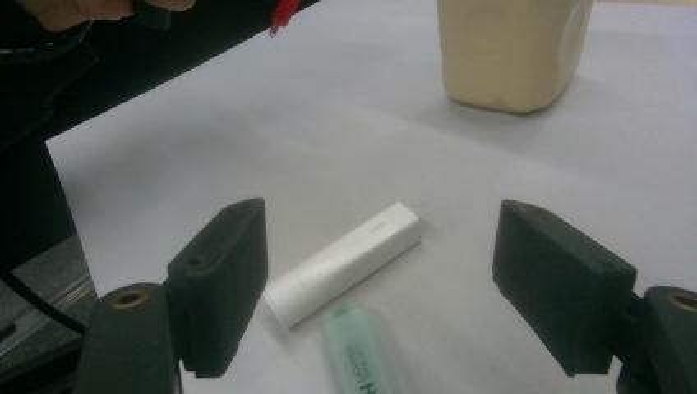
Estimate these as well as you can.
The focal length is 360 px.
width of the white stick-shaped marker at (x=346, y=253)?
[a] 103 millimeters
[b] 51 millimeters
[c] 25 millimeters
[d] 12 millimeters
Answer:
[c] 25 millimeters
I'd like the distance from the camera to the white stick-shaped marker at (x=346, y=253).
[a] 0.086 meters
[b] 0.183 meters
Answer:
[b] 0.183 meters
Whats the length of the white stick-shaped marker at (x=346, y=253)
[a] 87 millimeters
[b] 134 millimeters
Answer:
[a] 87 millimeters
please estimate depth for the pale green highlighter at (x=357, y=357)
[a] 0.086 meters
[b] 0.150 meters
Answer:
[b] 0.150 meters
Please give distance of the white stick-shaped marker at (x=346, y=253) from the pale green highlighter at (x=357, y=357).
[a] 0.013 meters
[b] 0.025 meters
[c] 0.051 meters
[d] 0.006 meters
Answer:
[c] 0.051 meters
